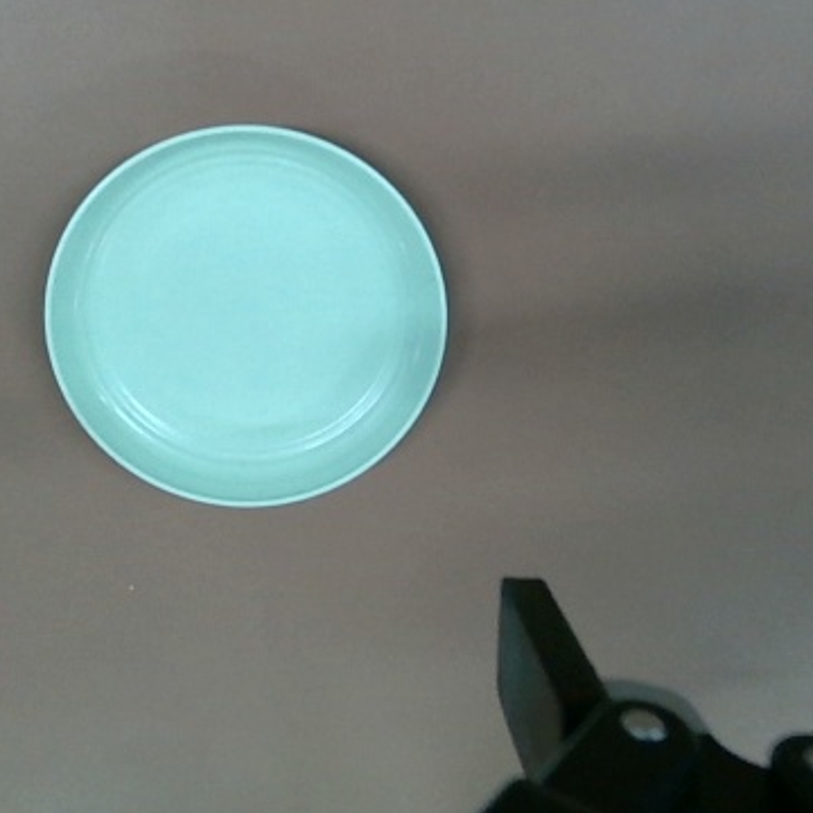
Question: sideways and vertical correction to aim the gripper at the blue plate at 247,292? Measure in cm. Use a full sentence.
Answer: To aim the arm at the blue plate at 247,292, jog it 1.9 cm to the left and 1.9 cm up.

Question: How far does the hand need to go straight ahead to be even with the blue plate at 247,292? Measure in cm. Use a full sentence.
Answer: Depth-wise, along the approach, the blue plate at 247,292 lies in front of the fingers by 29.2 cm.

